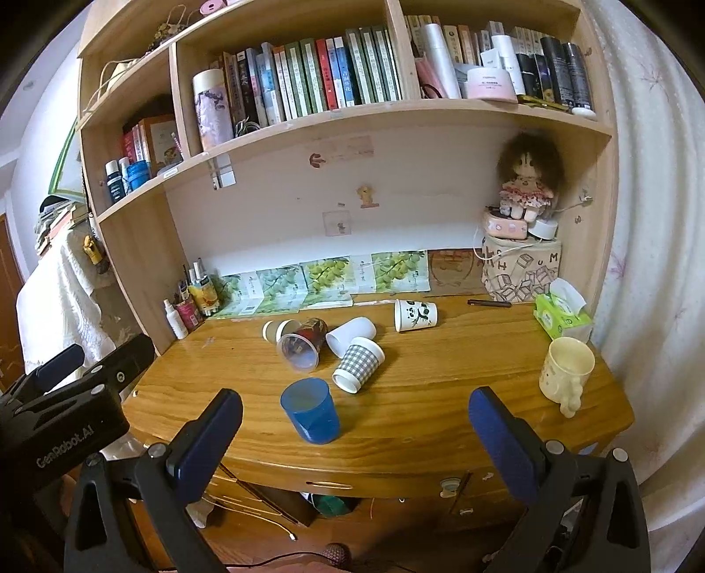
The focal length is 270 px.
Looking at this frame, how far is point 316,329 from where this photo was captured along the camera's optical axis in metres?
0.559

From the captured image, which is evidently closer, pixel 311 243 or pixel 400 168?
pixel 400 168

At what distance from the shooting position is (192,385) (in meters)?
0.542

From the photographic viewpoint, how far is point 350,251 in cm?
74.6

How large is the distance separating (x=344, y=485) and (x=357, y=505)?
691 millimetres

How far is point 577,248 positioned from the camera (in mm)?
458

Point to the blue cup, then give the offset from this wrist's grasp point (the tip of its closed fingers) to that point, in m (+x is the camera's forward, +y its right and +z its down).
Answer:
(312, 410), offset (0.211, -0.061, 0.095)

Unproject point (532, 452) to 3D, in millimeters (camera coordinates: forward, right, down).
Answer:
(65, 57, 45)

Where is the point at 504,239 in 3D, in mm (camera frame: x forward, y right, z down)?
(556, 346, -168)

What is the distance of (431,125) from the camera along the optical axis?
532 millimetres

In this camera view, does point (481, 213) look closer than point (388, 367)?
No

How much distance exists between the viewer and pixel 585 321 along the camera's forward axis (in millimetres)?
408

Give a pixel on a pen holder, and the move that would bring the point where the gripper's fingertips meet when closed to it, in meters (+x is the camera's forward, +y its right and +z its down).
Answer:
[194,304], offset (0.631, -0.522, -0.058)

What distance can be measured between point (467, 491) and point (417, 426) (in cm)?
17.9

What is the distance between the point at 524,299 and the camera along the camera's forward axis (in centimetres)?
60.0

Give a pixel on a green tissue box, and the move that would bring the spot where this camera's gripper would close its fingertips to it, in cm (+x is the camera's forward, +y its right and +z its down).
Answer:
(561, 315), offset (31.3, 41.8, -2.8)

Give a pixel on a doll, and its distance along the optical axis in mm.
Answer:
(526, 187), 494 mm

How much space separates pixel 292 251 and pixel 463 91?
0.610 metres

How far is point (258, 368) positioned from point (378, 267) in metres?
0.423

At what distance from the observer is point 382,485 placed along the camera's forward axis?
0.367m
